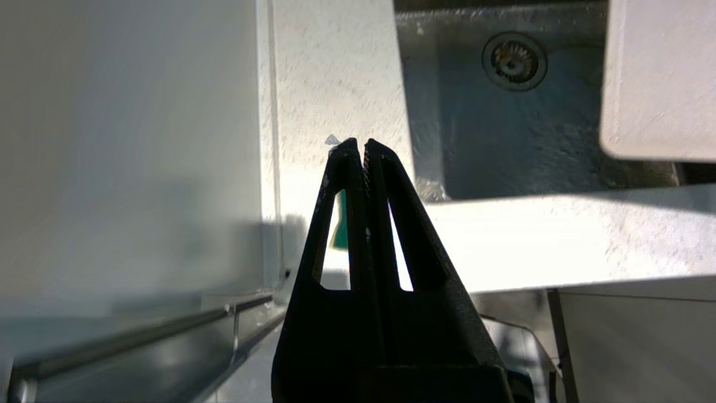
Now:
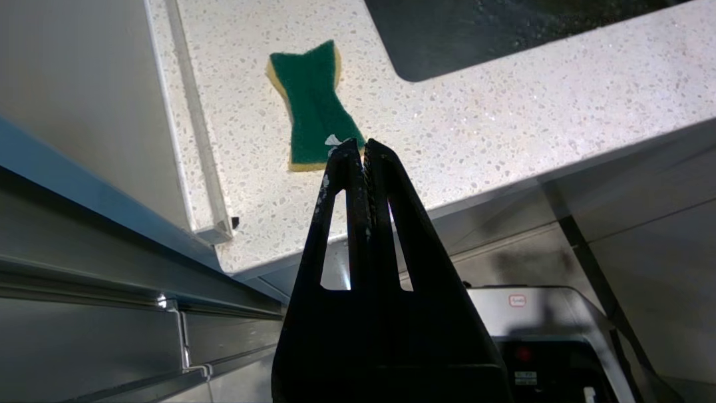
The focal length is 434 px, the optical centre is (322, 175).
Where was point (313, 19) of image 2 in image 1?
[368, 137]
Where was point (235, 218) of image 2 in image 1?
[287, 270]
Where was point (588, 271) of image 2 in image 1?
[554, 313]
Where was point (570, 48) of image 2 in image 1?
[540, 206]
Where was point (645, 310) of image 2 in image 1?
[586, 362]
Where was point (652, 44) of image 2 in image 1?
[598, 218]
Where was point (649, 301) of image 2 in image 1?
[591, 356]
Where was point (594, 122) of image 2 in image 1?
[537, 265]
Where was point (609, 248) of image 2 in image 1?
[574, 304]
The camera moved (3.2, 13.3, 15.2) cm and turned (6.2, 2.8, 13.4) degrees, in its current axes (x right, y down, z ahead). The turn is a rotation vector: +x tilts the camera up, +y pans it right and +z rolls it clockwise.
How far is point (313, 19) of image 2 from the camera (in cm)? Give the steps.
Same point in image 1: (368, 137)
Lens distortion: small
With the camera's turn undone = (368, 137) rotated by (-6.2, -2.8, -13.4) degrees = (342, 177)
Shift in y = 177 - 19 = 158 px
Pixels from centre = 177 - 175 = 2 px
Depth = (focal length * move down - pixels from centre * move ahead) / shift = (434 * 13.3 - 2 * 15.2) / 158 = (5772.2 - 30.4) / 158 = 5741.8 / 158 = 36.3 cm
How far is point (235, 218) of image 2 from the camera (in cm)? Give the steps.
Same point in image 1: (287, 270)
Lens distortion: small
With the camera's turn undone = (287, 270) rotated by (-6.2, -2.8, -13.4) degrees = (294, 329)
Shift in y = 329 - 218 = 111 px
Pixels from centre = 329 - 175 = 154 px
Depth = (focal length * move down - pixels from centre * move ahead) / shift = (434 * 13.3 - 154 * 15.2) / 111 = (5772.2 - 2340.8) / 111 = 3431.4 / 111 = 30.9 cm
